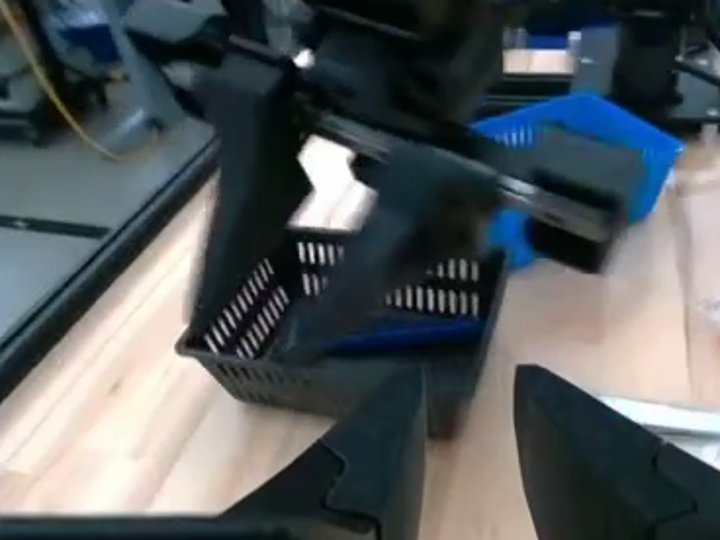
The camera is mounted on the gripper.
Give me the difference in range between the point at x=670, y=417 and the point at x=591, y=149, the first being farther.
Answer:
That's about 126 millimeters.
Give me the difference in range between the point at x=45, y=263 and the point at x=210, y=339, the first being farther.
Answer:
That's about 1764 millimeters.
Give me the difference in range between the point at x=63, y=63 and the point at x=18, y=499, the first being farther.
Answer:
That's about 2560 millimeters.
